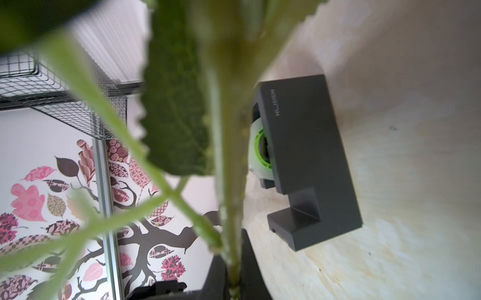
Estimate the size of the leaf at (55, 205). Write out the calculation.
Physical span ≈ 5.9 cm
Edges: (47, 203), (65, 209)
Apparent span = sqrt((65 - 47)^2 + (209 - 203)^2) = 19 px
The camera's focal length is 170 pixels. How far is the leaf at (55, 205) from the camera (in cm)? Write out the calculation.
Depth = focal length * physical span / apparent span = 170 * 5.9 / 19 = 52.8 cm
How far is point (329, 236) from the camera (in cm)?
12.3
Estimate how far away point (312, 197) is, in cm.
12.7
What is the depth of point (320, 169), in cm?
12.5
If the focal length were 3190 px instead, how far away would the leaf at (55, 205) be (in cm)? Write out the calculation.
Depth = focal length * physical span / apparent span = 3190 * 5.9 / 19 = 990.6 cm
